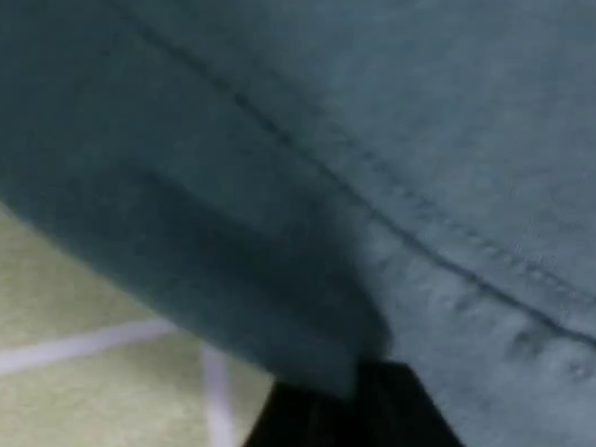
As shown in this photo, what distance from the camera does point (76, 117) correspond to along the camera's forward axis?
0.300 feet

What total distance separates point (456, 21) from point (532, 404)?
53 millimetres

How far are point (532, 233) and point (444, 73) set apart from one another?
0.078 feet

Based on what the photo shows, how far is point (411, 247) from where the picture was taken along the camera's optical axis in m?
0.11

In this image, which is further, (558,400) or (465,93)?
(558,400)

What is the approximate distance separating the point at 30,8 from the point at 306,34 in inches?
0.96

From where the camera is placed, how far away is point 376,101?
98 millimetres

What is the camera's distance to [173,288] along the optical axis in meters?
0.10

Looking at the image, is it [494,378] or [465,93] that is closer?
[465,93]

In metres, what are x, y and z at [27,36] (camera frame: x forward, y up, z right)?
(0.087, 0.016, -0.023)

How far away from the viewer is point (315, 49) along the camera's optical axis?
9.4 centimetres

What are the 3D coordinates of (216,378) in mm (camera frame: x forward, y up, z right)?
(113, -17, -9)

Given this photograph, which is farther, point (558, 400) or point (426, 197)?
point (558, 400)

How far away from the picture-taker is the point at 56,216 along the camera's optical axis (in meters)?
0.10

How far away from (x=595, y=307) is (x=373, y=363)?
0.03 meters

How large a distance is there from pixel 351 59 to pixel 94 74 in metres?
0.02

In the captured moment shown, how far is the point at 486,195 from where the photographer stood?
0.11m

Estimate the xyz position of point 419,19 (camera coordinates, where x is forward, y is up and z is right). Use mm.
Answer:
(95, 19, 11)

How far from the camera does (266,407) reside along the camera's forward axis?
0.338 feet

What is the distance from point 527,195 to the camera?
0.360 ft
